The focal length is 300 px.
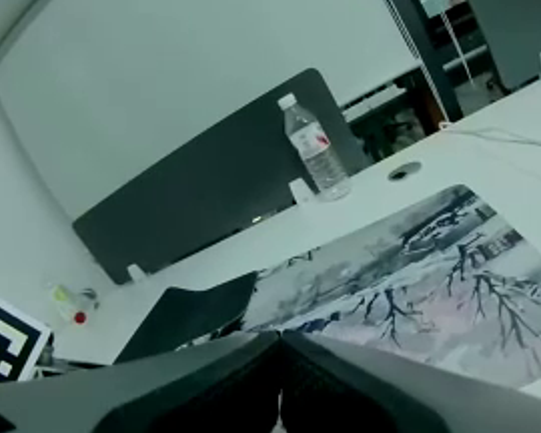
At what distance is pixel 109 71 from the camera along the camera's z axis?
2.581 feet

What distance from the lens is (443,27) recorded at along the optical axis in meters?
0.70

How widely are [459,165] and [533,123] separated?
0.15 m

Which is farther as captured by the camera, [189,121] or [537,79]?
[189,121]

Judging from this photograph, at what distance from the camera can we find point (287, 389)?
0.11 metres

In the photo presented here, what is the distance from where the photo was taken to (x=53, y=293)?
837 mm

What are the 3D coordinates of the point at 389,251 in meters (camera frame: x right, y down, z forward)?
(0.147, 0.045, 0.361)

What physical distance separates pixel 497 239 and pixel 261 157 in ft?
1.60

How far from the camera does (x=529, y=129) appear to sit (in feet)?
1.24

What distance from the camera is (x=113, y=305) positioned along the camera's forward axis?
795 mm

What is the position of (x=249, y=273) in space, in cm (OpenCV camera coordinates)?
(-3.7, 10.0, 52.8)

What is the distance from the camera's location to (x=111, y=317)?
0.71 meters

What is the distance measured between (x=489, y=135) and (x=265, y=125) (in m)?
0.44

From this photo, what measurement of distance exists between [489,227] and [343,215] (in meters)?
0.26

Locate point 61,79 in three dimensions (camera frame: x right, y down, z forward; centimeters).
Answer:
(-68.4, -42.6, 81.2)

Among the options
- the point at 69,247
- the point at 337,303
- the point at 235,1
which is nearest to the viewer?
the point at 337,303

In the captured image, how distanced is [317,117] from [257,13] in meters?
0.36

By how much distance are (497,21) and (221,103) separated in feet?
2.30

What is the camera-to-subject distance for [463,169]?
0.41m

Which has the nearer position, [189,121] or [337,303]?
[337,303]

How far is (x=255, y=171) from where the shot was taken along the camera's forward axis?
668 mm

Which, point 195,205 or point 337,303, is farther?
point 195,205

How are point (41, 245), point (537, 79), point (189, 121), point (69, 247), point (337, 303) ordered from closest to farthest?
point (337, 303) < point (537, 79) < point (189, 121) < point (41, 245) < point (69, 247)
